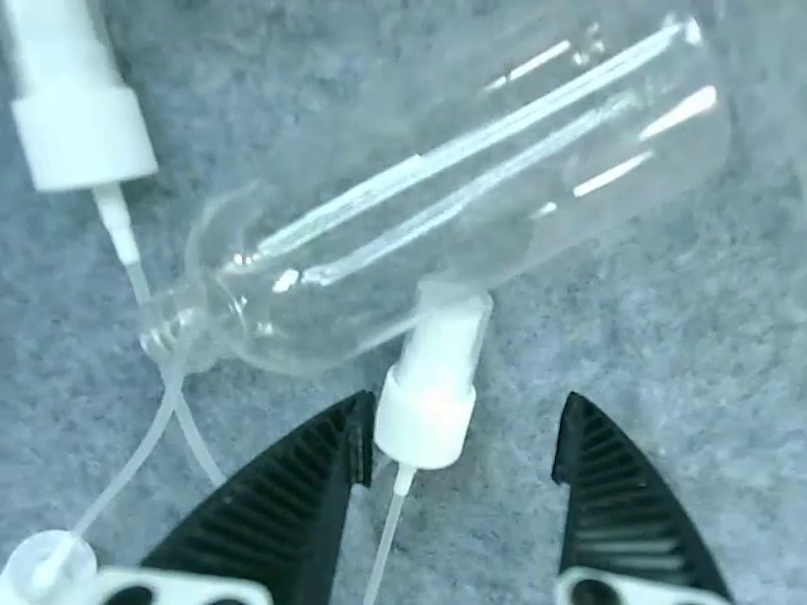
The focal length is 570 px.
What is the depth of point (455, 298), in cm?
13.8
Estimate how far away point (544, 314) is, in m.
0.14
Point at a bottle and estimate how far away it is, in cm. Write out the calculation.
Position in the image: (536, 139)
Opposite edges: (142, 330), (708, 49)
Size in the image = sqrt((708 - 142)^2 + (330 - 49)^2) = 632 px
Actual size: about 14.4 cm
Distance = focal length * actual size / size in the image = 570 * 14.4 / 632 = 13.0 cm
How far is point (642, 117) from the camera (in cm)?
12.1
